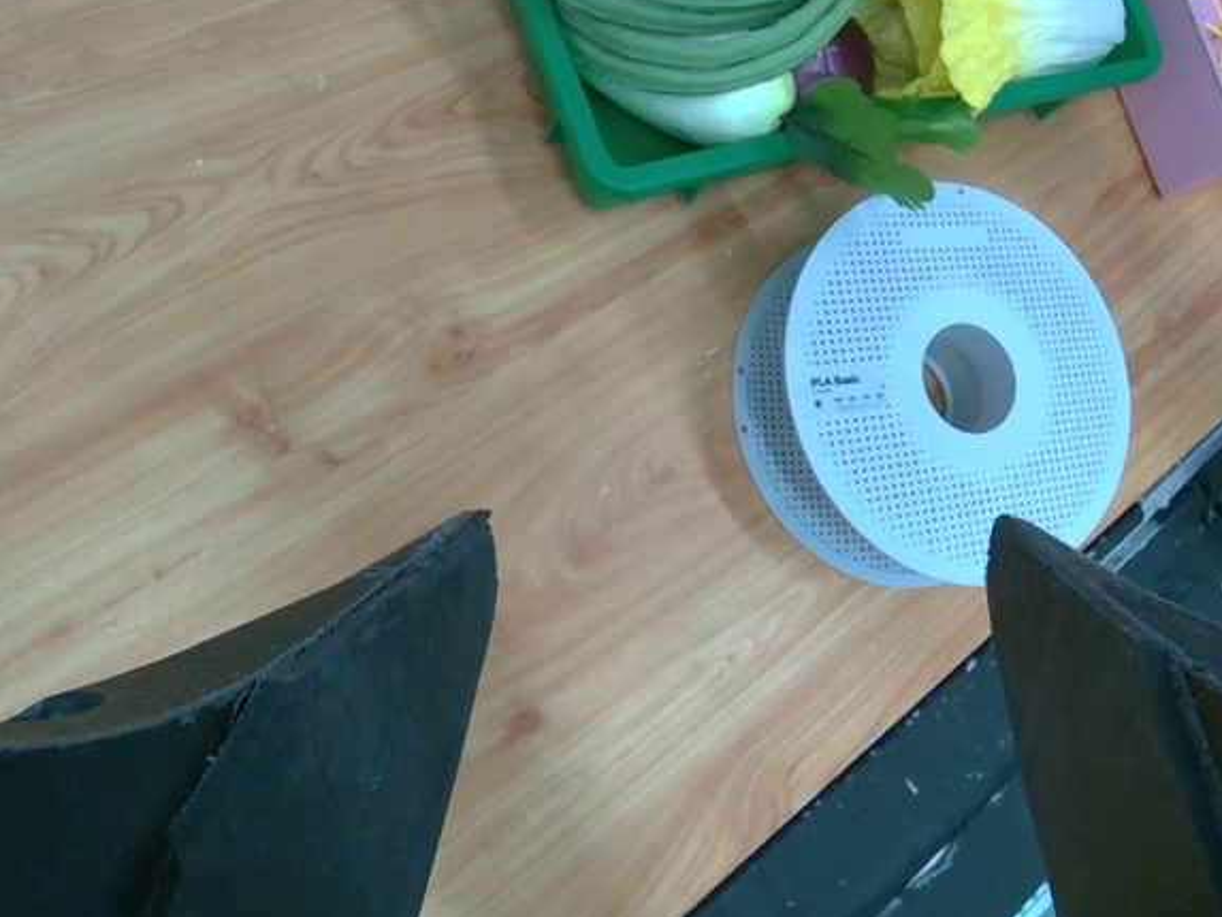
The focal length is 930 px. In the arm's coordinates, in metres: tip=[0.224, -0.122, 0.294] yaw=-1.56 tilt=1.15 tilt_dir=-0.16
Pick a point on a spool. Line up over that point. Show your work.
Spool: at (915, 459)
Where the gripper would land: (513, 595)
Gap right in the image: about 0.171 m
Gap up in the image: about 0.064 m
Image right, in the arm's axes = (cos(yaw), sin(yaw)) = (cos(-1.56), sin(-1.56)) = (0.011, -1.000)
Image up, in the arm's axes = (-sin(yaw), cos(yaw)) = (1.000, 0.011)
Move = gap right * image right + gap up * image up = 0.171 * (0.011, -1.000) + 0.064 * (1.000, 0.011) = (0.066, -0.170) m
New position = tip + move = (0.224, -0.122) + (0.066, -0.170) = (0.290, -0.292) m
Distance to move = sqrt(0.066^2 + (-0.170)^2) = 0.182 m
Lined up already (within 0.02 m)? 0.182 >= 0.02, so no
